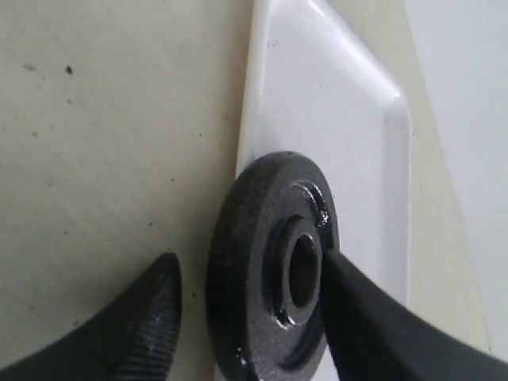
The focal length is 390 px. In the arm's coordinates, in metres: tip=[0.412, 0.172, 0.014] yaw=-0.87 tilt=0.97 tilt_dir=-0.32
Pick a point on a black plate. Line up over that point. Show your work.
Black plate: at (239, 302)
Spot straight below the gripper: (250, 277)
Gap right in the picture ≈ -0.004 m
Gap up in the picture ≈ -0.007 m
Picture right, in the arm's axes = (cos(yaw), sin(yaw)) = (cos(-0.87), sin(-0.87)) = (0.645, -0.764)
Picture up, in the arm's axes = (-sin(yaw), cos(yaw)) = (0.764, 0.645)
Move = gap right · picture right + gap up · picture up = -0.004 · (0.645, -0.764) + (-0.007) · (0.764, 0.645) = (-0.008, -0.001) m
Target = tip + move = (0.412, 0.172) + (-0.008, -0.001) = (0.404, 0.171) m
Length of the move = √((-0.008)² + (-0.001)²) = 0.008 m
Already lined up (within 0.02 m)? 0.008 < 0.02, so yes
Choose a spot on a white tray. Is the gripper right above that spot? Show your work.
White tray: at (333, 119)
Spot straight below the gripper: (250, 277)
Gap right in the picture ≈ 0.104 m
Gap up in the picture ≈ 0.072 m
Picture right, in the arm's axes = (cos(yaw), sin(yaw)) = (cos(-0.87), sin(-0.87)) = (0.645, -0.764)
Picture up, in the arm's axes = (-sin(yaw), cos(yaw)) = (0.764, 0.645)
Move = gap right · picture right + gap up · picture up = 0.104 · (0.645, -0.764) + 0.072 · (0.764, 0.645) = (0.122, -0.033) m
Target = tip + move = (0.412, 0.172) + (0.122, -0.033) = (0.534, 0.139) m
Length of the move = √(0.122² + (-0.033)²) = 0.126 m
Lined up (within 0.02 m)? 0.126 ≥ 0.02, so no
